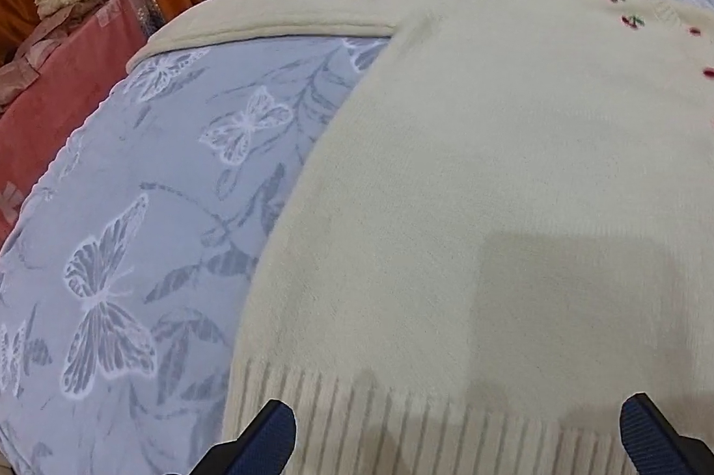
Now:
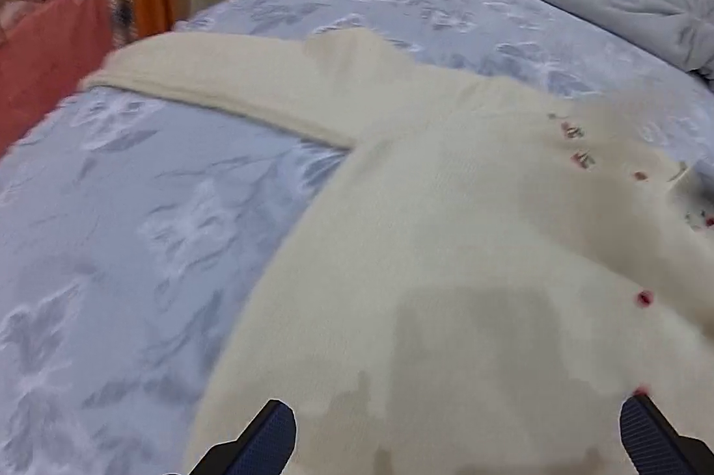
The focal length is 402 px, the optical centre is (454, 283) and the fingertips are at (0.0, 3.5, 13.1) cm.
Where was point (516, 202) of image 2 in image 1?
[566, 58]
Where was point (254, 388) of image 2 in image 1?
[318, 238]
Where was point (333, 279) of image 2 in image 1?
[392, 127]
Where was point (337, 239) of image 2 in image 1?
[392, 95]
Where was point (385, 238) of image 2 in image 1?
[440, 89]
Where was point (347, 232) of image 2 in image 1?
[402, 89]
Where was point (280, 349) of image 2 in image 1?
[342, 193]
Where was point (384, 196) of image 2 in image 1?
[434, 58]
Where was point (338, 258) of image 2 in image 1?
[394, 109]
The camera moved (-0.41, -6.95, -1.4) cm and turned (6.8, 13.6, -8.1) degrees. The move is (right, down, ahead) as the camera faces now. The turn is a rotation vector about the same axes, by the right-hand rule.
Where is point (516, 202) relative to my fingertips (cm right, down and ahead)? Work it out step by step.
In image 1: (566, 58)
Lens distortion: too large to triangulate
Estimated depth: about 30.9 cm
Right of the camera: about 4.9 cm
Down from the camera: about -6.4 cm
Offset = (right, down, depth) - fingertips = (4.9, -6.4, 30.9) - (0.0, 3.5, 13.1) = (4.9, -9.9, 17.8) cm
Would closing now pinch that exact spot? no
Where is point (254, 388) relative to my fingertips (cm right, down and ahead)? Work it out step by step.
In image 1: (318, 238)
Lens distortion: too large to triangulate
Estimated depth: about 18.1 cm
Right of the camera: about -10.1 cm
Down from the camera: about 5.3 cm
Offset = (right, down, depth) - fingertips = (-10.1, 5.3, 18.1) - (0.0, 3.5, 13.1) = (-10.1, 1.8, 5.0) cm
Would closing now pinch that exact spot? no
